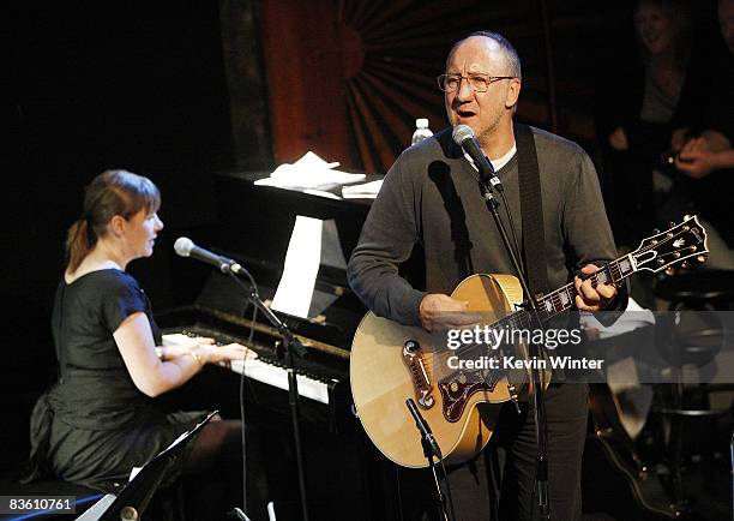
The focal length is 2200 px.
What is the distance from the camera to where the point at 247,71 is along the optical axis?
14656mm

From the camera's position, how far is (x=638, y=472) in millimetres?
10187

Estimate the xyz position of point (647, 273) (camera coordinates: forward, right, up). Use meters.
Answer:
(11.92, 1.52, -0.07)

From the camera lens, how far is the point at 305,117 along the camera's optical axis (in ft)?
49.6

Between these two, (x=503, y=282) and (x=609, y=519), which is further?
(x=609, y=519)

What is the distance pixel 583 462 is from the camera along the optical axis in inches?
368

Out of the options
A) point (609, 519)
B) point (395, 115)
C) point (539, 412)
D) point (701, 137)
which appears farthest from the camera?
point (395, 115)

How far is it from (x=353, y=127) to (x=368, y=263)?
23.6ft

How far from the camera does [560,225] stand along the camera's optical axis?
707 centimetres

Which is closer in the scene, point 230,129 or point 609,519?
point 609,519

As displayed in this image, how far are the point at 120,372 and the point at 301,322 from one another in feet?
2.76

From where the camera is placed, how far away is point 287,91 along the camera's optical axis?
15055mm

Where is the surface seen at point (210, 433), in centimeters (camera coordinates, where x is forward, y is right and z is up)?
(986, -70, -78)

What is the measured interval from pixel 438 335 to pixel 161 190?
6641mm

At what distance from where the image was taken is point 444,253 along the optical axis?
7.36m

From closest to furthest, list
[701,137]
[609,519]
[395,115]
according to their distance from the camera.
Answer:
1. [609,519]
2. [701,137]
3. [395,115]

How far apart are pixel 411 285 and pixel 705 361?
350cm

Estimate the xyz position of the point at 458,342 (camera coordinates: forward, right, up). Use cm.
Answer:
(737, 31, -28)

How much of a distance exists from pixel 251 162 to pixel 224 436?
504 cm

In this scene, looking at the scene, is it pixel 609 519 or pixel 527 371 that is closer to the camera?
pixel 527 371

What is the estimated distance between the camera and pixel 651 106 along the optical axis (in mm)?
11891

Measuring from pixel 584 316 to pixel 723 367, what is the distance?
4.75 metres

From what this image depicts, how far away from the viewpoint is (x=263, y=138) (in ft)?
48.9
